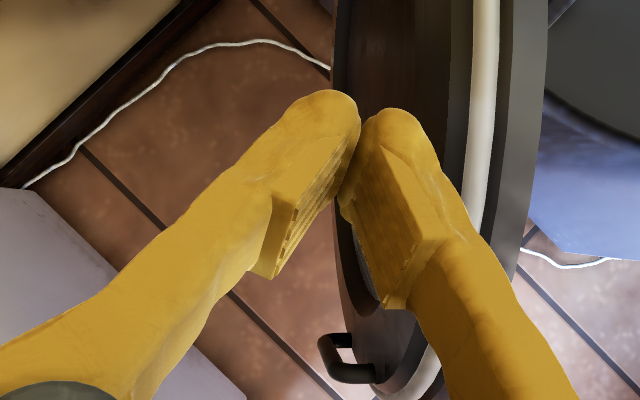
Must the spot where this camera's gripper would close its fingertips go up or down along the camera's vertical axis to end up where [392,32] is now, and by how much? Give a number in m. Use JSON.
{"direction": "up", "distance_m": 0.088}

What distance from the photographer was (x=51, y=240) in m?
0.647

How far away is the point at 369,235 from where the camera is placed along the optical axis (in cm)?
11.9

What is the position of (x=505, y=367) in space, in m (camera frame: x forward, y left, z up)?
(0.083, -0.028, -0.026)

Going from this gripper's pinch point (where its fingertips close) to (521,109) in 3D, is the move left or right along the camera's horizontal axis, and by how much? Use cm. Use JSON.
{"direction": "right", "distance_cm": 6.1}

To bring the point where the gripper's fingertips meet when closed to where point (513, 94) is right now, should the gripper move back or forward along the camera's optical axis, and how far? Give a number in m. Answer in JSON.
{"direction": "forward", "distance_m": 0.048}

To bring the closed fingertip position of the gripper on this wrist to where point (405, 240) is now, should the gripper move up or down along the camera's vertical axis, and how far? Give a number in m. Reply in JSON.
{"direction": "down", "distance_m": 0.021}

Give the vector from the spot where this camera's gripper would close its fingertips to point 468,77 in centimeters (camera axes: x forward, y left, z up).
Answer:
(5.6, -4.5, 3.0)

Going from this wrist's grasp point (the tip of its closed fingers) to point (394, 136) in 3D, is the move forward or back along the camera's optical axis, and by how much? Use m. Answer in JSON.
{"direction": "back", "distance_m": 0.017}

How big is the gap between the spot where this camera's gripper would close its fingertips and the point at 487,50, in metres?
0.077

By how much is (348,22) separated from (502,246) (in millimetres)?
343

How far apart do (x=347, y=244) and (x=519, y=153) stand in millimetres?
296

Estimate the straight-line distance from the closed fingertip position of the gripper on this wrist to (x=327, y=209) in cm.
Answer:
68.4

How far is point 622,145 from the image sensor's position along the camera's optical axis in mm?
512

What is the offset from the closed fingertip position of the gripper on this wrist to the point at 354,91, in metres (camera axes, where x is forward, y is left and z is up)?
(0.333, -0.022, 0.081)

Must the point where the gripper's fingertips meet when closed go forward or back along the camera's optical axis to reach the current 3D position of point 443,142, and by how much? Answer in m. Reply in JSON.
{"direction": "forward", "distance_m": 0.066}

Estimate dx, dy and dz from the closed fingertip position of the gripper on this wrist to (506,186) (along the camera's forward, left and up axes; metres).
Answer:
(0.056, -0.058, -0.008)

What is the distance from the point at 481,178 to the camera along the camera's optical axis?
0.191 meters

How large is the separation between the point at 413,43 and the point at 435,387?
0.172 meters

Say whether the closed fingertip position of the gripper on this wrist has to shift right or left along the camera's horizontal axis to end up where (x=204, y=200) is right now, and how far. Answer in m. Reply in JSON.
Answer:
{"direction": "left", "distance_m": 0.027}
